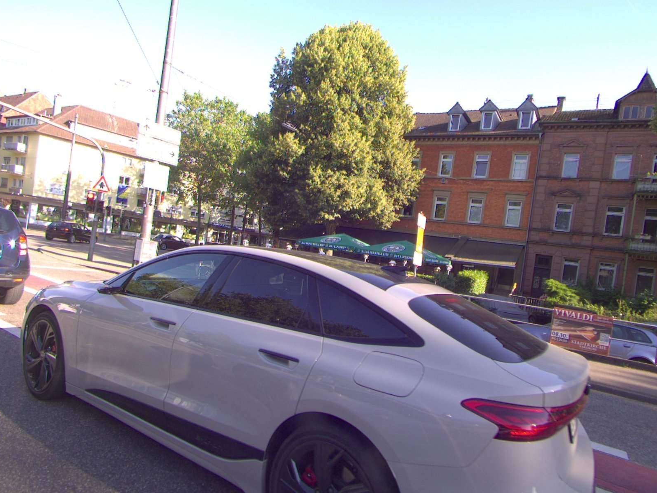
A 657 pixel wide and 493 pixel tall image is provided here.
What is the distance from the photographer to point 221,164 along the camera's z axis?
133 ft

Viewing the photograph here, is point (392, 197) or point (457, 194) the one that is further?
point (392, 197)

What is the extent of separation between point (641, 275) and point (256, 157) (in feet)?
88.3

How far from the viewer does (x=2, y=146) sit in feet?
191

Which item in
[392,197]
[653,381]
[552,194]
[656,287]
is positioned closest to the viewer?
[653,381]

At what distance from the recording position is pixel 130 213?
59672mm

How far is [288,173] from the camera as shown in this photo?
26.9 metres

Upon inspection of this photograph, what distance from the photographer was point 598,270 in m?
26.6

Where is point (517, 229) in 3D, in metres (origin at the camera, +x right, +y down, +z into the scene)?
(13.92, -1.24, 29.36)

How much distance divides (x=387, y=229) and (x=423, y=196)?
407cm

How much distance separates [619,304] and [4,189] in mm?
71382

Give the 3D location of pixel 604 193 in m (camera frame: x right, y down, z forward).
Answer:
(18.61, -3.42, 26.69)

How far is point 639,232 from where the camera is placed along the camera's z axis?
25.5 m

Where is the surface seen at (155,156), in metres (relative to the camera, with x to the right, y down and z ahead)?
(-7.19, -3.60, 17.23)

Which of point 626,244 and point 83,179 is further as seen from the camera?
point 83,179

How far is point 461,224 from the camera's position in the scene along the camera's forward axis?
3160 centimetres

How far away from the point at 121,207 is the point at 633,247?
60429 mm

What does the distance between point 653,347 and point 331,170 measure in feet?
67.3

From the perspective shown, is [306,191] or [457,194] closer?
[306,191]

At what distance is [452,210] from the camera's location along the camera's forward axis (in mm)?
32092

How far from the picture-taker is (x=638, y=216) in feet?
84.1

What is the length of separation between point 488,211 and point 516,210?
6.58ft

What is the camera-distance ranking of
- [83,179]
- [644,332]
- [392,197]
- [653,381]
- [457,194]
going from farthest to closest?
[83,179] → [392,197] → [457,194] → [644,332] → [653,381]
